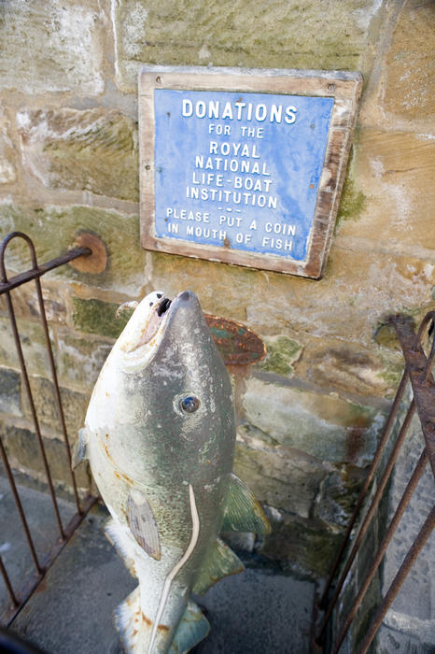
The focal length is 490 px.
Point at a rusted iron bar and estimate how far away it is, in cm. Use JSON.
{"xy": [366, 485], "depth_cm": 123.4}
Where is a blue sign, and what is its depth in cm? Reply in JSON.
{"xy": [240, 169], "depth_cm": 115.6}
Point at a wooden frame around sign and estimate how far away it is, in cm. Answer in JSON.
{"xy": [255, 84], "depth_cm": 108.0}
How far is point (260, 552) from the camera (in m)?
1.658
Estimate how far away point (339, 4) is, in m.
1.003
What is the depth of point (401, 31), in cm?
99.6
